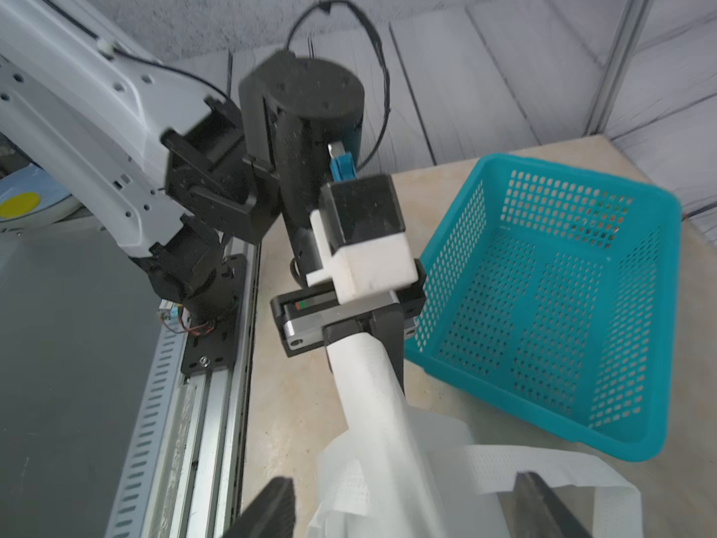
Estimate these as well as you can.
Q1. What is the depth value of point column 627, row 269?
(a) 10.5 cm
(b) 39.8 cm
(c) 77.4 cm
(d) 20.5 cm
A1. b

Q2. farther from camera: point column 226, row 161 than point column 355, row 349?
(a) No
(b) Yes
A2. b

Q3. I'd like the distance from the camera to point column 639, row 88.
(a) 97.4 cm
(b) 174.4 cm
(c) 30.4 cm
(d) 54.5 cm
A3. d

Q4. Which is at less depth: point column 395, row 527 or point column 657, row 508?
(a) point column 657, row 508
(b) point column 395, row 527
A4. b

Q5. How far do you reckon point column 395, row 527 is from point column 248, row 184?
(a) 13.4 cm
(b) 8.5 cm
(c) 5.4 cm
(d) 21.0 cm
A5. d

Q6. How much is the distance from point column 657, row 508 to point column 226, row 161?
(a) 47.8 cm
(b) 78.0 cm
A6. a

Q7. Report the depth value at point column 248, row 184.
(a) 37.1 cm
(b) 16.0 cm
(c) 10.5 cm
(d) 24.4 cm
A7. d

